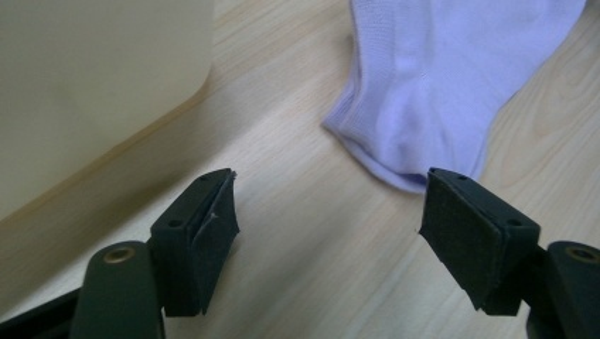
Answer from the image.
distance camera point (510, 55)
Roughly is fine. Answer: 170 millimeters
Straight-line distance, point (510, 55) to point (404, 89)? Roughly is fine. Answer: 79 millimeters
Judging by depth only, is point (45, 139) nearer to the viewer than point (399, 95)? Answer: yes
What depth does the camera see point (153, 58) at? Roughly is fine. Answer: 85 millimeters
